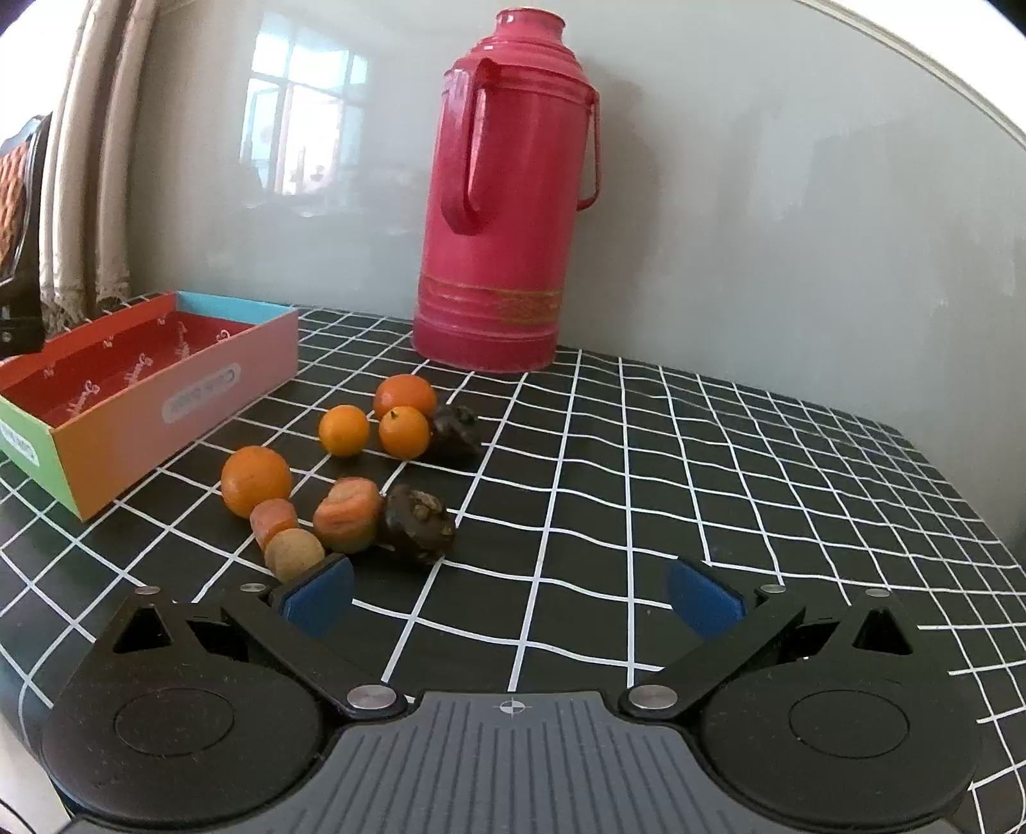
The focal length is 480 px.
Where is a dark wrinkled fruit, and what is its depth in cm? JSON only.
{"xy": [418, 528], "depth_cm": 20.5}
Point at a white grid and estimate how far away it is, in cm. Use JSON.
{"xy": [764, 426], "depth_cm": 43.2}
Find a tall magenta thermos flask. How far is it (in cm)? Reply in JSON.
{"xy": [518, 99], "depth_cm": 32.3}
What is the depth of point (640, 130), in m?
0.44
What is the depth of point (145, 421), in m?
0.22
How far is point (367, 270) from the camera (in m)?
0.56
